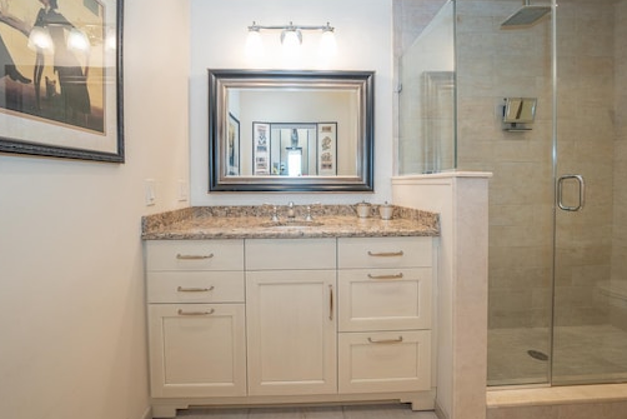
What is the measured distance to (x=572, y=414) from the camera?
1.54 m

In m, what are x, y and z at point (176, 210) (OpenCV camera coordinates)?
(-0.83, 0.00, 1.82)

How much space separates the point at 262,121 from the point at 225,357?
144cm

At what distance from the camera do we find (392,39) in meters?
2.13

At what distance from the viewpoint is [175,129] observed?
1.84m

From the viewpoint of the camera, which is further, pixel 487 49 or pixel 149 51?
pixel 487 49

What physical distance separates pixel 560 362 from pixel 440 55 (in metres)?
1.82

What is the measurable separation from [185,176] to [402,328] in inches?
62.8

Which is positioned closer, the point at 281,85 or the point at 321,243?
the point at 321,243

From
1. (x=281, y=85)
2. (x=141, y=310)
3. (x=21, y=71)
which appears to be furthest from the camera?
(x=281, y=85)

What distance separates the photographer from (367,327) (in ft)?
5.16

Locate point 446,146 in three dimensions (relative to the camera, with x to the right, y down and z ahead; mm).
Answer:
(721, -348, 1703)

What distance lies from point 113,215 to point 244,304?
71 cm

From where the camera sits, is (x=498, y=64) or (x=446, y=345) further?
(x=498, y=64)

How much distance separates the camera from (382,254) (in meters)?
1.56

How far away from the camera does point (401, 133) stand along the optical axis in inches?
85.9

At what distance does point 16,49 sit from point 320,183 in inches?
65.2

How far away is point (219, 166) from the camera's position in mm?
2100

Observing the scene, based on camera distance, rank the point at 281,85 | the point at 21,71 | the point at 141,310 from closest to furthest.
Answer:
the point at 21,71, the point at 141,310, the point at 281,85

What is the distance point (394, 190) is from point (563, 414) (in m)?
1.39

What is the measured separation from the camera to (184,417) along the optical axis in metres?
1.58

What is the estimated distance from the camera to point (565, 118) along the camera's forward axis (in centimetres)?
213

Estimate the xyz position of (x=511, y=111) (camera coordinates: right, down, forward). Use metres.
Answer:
(1.39, -0.69, 2.20)
